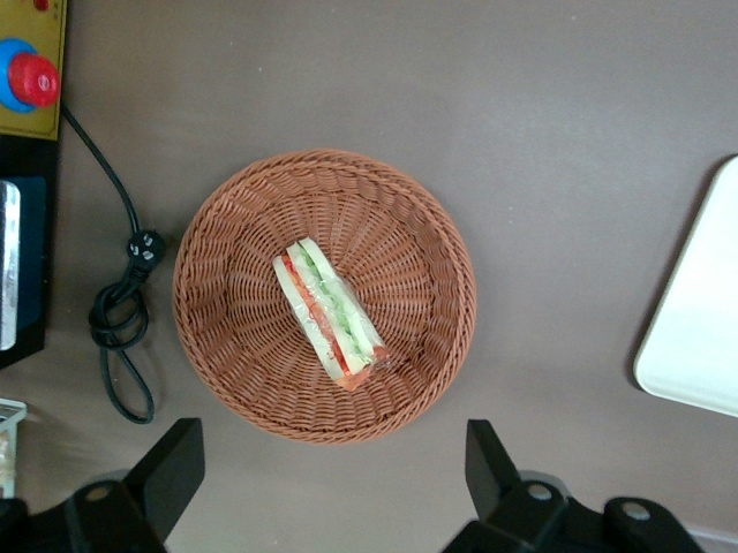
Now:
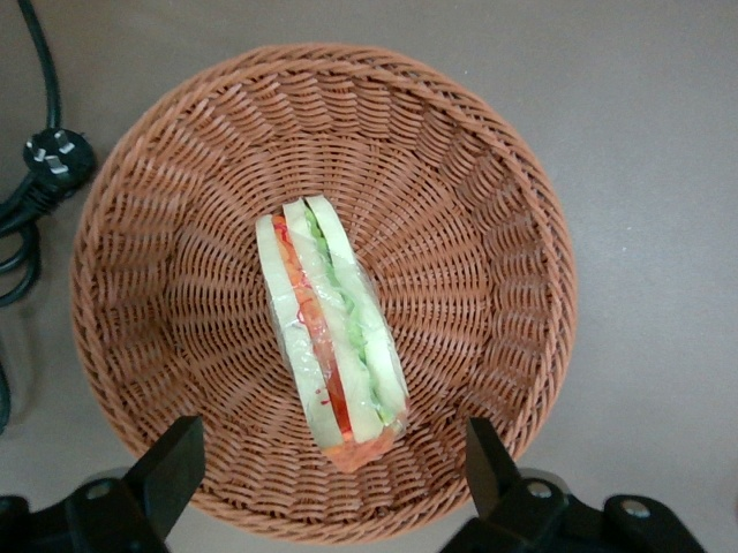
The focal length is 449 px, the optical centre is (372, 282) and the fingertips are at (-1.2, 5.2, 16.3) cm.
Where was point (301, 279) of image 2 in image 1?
[306, 293]
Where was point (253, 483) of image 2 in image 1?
[309, 416]
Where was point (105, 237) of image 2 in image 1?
[188, 292]
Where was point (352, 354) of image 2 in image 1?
[341, 330]
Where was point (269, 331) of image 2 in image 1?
[296, 323]
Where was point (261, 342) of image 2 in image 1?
[293, 332]
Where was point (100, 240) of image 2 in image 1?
[186, 294]
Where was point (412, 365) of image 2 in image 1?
[389, 325]
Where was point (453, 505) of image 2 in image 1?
[428, 403]
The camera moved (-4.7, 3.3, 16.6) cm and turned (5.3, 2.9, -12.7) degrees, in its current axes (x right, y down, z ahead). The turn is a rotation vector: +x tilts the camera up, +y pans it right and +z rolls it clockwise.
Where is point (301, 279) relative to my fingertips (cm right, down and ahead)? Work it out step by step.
Same point in image 1: (306, 293)
Lens distortion: small
Corrected for the turn = (306, 293) rotated by (-5.3, -2.9, 12.7) degrees = (277, 317)
Shift in y = 317 - 279 = 38 px
Pixels from centre = 317 - 282 = 35 px
Depth = (focal length * move down - pixels from centre * move ahead) / shift = (449 * 3.3 - 35 * 16.6) / 38 = (1481.7 - 581) / 38 = 900.7 / 38 = 23.7 cm
Right of the camera = (x - centre x) * depth / focal length = (301 - 372) * 23.7 / 449 = -3.7 cm
Down from the camera = (y - centre y) * depth / focal length = (279 - 282) * 23.7 / 449 = -0.2 cm
Offset = (right, down, depth) - fingertips = (-3.7, -0.2, 23.7) - (-1.2, 5.2, 16.3) = (-2.5, -5.4, 7.4) cm
Between the fingers? no
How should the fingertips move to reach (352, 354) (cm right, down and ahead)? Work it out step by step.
Same point in image 1: (341, 330)
Lens distortion: small
Corrected for the turn = (341, 330) rotated by (-5.3, -2.9, 12.7) degrees = (303, 362)
Shift in x = 303 - 352 = -49 px
Pixels from centre = 303 - 372 = -69 px
Depth = (focal length * move right - pixels from centre * move ahead) / shift = (449 * (-4.7) - (-69) * 16.6) / (-49) = (-2110.3 - (-1145.4)) / (-49) = -964.9 / (-49) = 19.7 cm
Right of the camera = (x - centre x) * depth / focal length = (352 - 372) * 19.7 / 449 = -0.9 cm
Down from the camera = (y - centre y) * depth / focal length = (354 - 282) * 19.7 / 449 = 3.2 cm
Offset = (right, down, depth) - fingertips = (-0.9, 3.2, 19.7) - (-1.2, 5.2, 16.3) = (0.3, -2.0, 3.4) cm
Between the fingers? no
